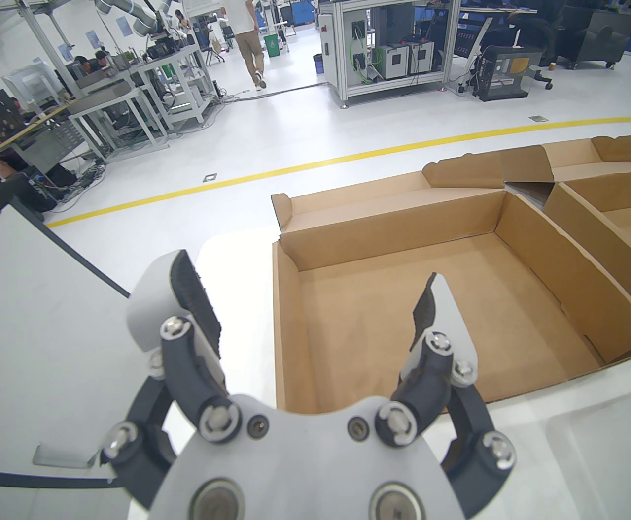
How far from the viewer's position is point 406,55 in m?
2.33

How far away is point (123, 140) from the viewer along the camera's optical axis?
325.1 cm

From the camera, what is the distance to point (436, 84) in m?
2.69

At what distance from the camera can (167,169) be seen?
2.46 metres

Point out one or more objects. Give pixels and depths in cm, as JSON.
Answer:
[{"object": "glossy white floor", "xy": [374, 122], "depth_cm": 233.5}]

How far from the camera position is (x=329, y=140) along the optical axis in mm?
2245

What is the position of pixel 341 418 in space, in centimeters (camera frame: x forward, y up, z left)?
(5.8, -3.9, -0.9)

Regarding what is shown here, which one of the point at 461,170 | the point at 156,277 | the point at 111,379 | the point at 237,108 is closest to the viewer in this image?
the point at 156,277

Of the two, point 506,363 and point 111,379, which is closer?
point 506,363

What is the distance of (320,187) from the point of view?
1740 mm

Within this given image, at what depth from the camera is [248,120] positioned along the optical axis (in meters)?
3.01

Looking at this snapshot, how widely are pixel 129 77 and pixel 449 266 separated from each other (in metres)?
4.32

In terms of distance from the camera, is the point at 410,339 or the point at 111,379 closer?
the point at 410,339

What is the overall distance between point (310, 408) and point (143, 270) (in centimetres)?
163.4

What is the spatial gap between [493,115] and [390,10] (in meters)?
1.69

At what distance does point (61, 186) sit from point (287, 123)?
8.892ft

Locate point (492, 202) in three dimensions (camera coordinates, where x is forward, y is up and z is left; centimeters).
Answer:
(30.6, 8.1, -24.8)

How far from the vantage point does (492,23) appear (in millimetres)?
2095
